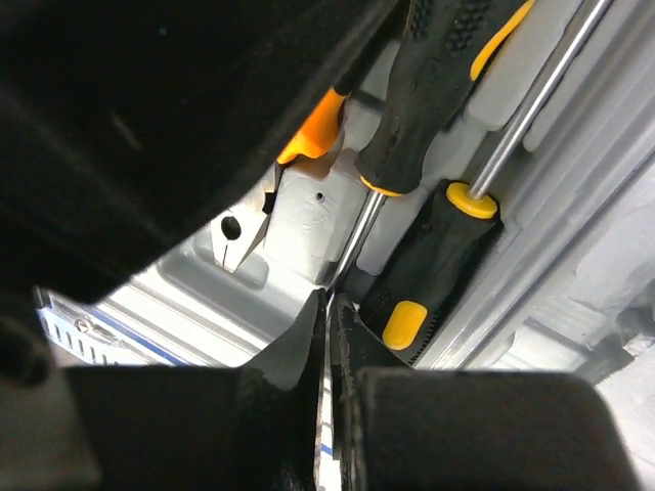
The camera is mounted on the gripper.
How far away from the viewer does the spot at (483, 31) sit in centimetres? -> 8.4 centimetres
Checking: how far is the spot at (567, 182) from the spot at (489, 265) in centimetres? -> 3.2 centimetres
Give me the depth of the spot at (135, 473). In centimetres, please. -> 2.9 centimetres
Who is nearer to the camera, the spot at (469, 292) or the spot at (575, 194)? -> The spot at (575, 194)
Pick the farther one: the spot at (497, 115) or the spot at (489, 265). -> The spot at (489, 265)
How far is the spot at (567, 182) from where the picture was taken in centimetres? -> 10.0 centimetres
